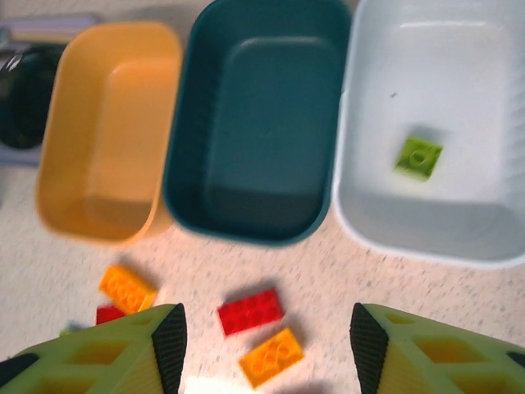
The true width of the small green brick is three centimetres.
